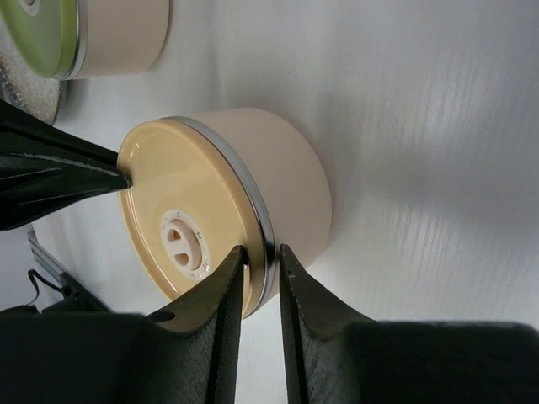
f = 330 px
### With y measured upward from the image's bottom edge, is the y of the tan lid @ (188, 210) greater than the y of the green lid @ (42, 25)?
No.

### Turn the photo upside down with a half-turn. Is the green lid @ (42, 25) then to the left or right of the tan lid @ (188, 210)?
Right.

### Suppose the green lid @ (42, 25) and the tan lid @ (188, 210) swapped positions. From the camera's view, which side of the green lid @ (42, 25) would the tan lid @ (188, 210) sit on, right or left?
Left.

